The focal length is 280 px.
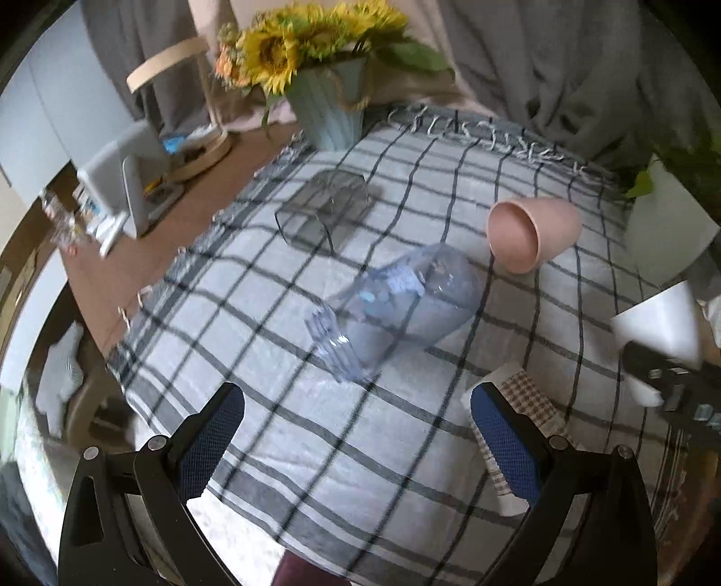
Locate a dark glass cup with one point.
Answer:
(322,212)

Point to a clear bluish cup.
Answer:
(397, 311)

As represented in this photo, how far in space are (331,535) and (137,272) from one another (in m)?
0.436

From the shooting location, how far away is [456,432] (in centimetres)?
18.6

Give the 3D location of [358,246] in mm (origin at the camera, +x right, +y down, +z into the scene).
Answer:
(2, -63, 290)

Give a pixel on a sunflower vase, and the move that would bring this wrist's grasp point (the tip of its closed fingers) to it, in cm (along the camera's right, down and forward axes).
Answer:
(329,108), offset (-4.1, -32.8, 20.5)

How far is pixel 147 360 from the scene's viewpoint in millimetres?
246

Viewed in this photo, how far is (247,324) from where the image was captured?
25.6cm

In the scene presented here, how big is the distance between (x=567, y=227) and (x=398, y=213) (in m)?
0.196

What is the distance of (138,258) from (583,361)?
0.616 m

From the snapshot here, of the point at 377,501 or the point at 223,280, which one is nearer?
the point at 377,501

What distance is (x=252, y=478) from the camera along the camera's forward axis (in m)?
0.180

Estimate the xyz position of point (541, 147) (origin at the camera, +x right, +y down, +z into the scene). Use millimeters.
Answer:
(312, -268, 333)

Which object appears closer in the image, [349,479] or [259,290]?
[349,479]

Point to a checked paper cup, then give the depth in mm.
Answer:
[529, 395], 143 mm

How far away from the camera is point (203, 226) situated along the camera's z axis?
358mm

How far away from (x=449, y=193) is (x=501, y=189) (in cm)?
8.2

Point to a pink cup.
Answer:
(532, 235)

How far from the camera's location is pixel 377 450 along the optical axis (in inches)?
7.33

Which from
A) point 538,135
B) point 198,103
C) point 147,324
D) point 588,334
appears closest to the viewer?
point 588,334

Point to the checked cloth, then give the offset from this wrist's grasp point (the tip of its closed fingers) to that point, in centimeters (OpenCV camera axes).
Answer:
(361,473), offset (0.3, 8.9, 4.8)

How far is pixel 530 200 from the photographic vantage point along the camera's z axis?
213 mm

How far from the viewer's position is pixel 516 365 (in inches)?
6.37
